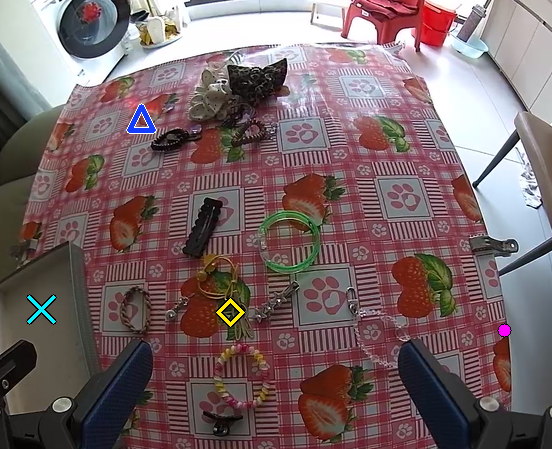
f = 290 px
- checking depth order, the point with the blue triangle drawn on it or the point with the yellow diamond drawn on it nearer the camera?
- The point with the yellow diamond drawn on it is closest.
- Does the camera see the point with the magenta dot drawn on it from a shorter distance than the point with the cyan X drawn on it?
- yes
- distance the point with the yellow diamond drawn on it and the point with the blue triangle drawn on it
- Close to 40.8 cm.
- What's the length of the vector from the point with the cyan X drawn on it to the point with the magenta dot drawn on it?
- Close to 67.1 cm.
